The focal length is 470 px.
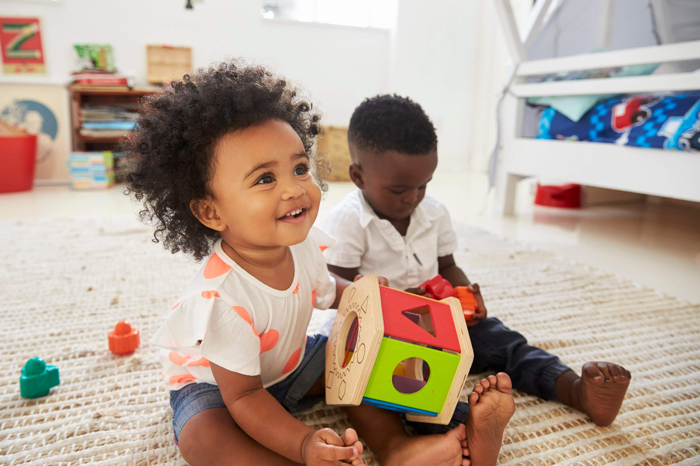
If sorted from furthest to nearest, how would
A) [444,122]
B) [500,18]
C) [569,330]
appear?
[444,122], [500,18], [569,330]

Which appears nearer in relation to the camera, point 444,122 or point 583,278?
point 583,278

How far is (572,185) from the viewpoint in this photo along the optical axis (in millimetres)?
2395

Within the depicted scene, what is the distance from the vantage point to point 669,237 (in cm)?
180

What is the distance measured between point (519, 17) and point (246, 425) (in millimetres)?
3675

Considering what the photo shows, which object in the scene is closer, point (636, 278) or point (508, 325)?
point (508, 325)

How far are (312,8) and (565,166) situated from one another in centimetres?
249

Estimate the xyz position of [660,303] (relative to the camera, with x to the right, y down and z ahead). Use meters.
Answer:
(0.73, 0.17, 1.11)

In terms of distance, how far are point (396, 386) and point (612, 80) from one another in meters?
1.42

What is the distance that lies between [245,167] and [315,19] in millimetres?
3337

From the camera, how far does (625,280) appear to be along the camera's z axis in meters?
1.27

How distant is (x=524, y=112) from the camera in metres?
2.03

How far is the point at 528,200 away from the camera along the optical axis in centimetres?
262

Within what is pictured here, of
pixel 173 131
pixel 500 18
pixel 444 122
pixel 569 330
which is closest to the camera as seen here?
pixel 173 131

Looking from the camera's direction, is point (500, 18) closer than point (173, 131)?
No

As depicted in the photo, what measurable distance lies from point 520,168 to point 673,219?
0.78m

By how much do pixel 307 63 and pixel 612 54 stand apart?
2.29 m

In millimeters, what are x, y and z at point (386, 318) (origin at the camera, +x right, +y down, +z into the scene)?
(43, 101, 555)

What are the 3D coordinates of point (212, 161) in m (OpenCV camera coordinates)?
(-0.16, -0.09, 0.56)

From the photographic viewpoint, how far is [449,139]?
3973 mm

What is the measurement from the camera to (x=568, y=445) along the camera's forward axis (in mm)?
638

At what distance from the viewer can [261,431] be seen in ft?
1.74

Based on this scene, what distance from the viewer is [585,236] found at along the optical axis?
5.84 feet
